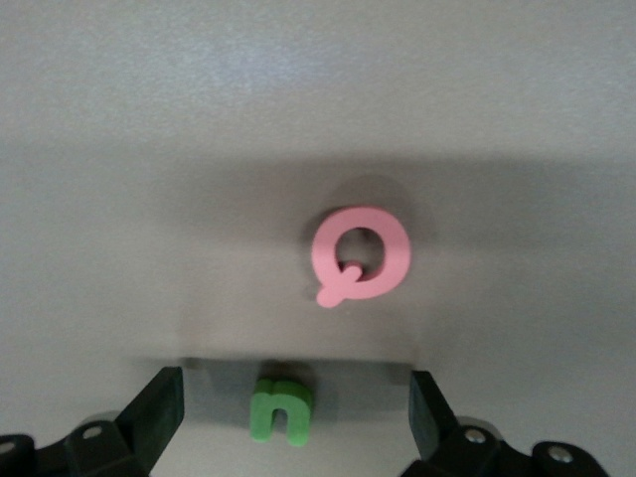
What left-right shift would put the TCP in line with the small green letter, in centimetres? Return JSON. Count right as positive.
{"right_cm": -0.1}
